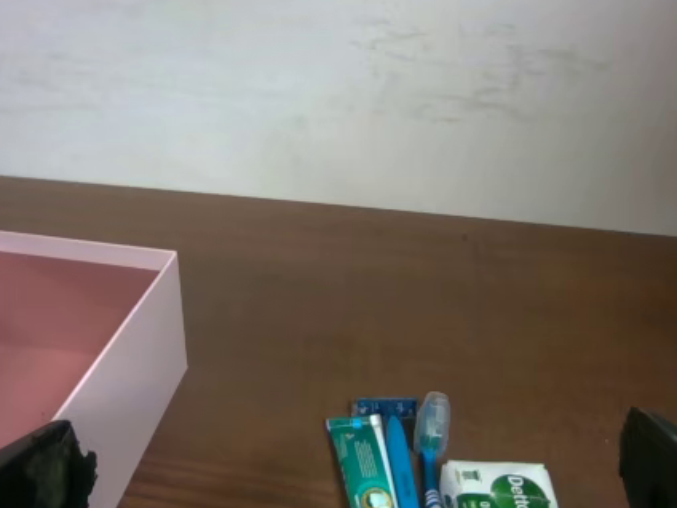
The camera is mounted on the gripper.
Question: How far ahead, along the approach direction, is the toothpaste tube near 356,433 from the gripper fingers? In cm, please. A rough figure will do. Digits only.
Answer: 16

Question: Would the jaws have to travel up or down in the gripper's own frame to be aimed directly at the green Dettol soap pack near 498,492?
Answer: down

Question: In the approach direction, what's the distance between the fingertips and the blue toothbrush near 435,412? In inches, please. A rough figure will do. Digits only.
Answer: 7

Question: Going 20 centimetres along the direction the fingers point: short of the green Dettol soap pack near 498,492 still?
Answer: No.

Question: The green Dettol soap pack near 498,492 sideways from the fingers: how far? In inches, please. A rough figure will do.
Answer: 3 to the right

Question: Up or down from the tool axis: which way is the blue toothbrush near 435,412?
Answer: down

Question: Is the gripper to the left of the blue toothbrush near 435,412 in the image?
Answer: Yes.

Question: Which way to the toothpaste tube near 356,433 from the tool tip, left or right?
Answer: right

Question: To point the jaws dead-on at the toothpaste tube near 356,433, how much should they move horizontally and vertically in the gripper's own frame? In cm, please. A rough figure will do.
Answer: 2 to the right; 15 down

